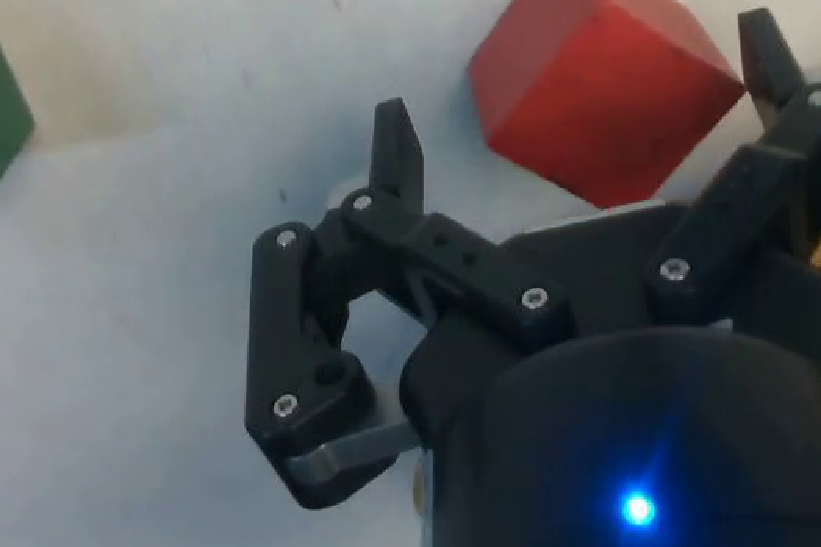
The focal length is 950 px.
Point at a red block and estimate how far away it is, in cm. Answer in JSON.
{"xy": [602, 82], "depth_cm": 23.3}
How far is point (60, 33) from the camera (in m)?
0.274
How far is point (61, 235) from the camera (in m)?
0.312
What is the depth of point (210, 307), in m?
0.333
